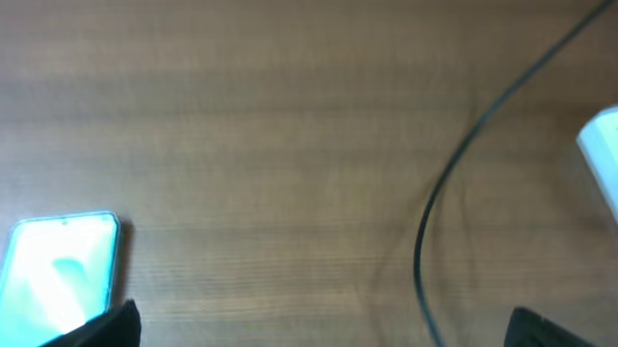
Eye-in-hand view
Are my finger tips less than 11cm off from the phone?
no
